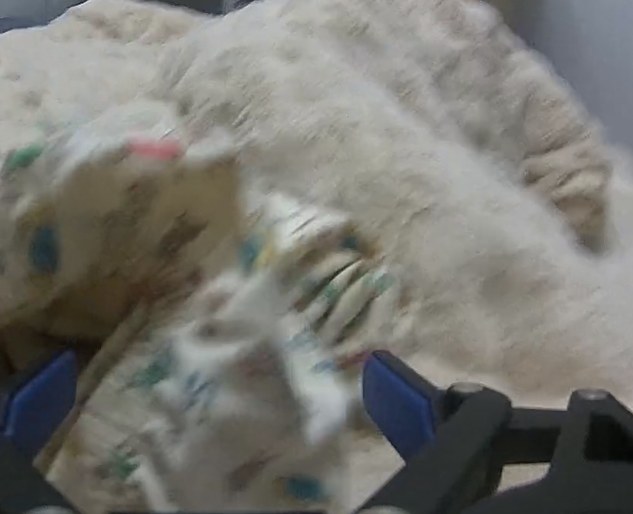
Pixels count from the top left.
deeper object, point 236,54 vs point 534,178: Point 534,178.
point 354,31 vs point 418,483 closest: Point 418,483.
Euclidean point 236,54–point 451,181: 24.9 centimeters.
